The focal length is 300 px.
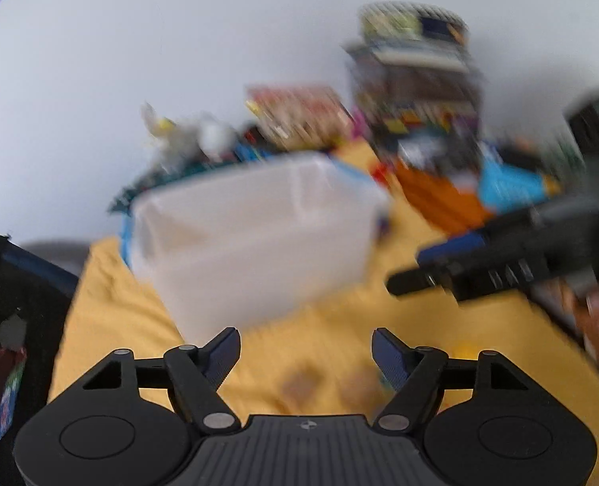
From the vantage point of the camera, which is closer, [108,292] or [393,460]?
[393,460]

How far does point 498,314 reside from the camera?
304 millimetres

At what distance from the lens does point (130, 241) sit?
0.828 feet

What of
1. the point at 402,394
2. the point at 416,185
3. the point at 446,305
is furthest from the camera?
the point at 416,185

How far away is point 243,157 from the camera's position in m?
0.65

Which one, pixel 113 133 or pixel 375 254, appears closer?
pixel 375 254

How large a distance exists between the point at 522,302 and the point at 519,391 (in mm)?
348

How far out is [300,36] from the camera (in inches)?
25.62

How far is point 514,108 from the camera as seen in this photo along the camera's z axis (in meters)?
0.51

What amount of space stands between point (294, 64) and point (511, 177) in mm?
612

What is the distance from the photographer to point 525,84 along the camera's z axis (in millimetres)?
472

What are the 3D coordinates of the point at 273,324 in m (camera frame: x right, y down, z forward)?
(-0.029, 0.089, 0.315)

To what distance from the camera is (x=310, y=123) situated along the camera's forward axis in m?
0.62

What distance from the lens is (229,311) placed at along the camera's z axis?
0.934 feet

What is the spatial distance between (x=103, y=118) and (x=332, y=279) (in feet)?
2.38

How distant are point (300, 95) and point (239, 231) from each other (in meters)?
0.43

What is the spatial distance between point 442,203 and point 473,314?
0.23 meters

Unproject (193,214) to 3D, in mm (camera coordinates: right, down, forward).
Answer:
(-141, -39, 376)

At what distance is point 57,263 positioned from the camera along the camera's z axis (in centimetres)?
74.0

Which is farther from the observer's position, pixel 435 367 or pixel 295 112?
pixel 295 112

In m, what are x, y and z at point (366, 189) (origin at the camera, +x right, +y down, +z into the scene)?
(0.075, -0.061, 0.324)

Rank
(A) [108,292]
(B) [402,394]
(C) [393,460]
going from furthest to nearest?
(A) [108,292] > (B) [402,394] > (C) [393,460]

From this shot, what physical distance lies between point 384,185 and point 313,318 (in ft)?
0.77
